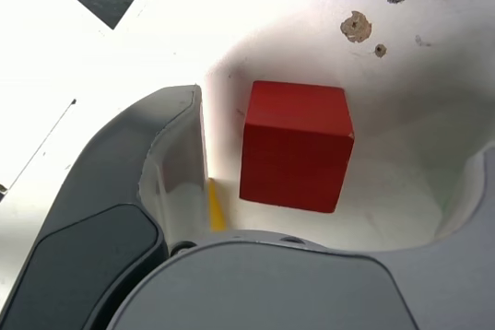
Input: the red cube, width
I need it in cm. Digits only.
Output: 4.0
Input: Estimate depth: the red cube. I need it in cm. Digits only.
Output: 13.6
